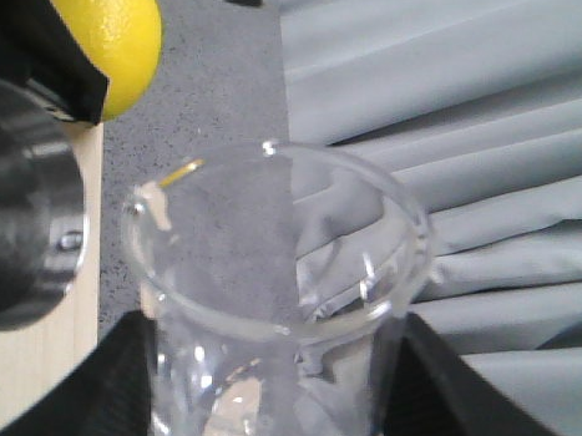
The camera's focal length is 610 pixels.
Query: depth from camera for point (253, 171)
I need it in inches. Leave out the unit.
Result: 4.8
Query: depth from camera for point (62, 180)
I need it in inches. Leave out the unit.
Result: 5.4
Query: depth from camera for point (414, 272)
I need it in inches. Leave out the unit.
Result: 4.9
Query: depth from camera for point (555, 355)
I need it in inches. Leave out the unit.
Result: 20.8
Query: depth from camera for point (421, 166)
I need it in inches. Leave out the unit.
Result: 23.8
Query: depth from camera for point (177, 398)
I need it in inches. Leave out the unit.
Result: 4.2
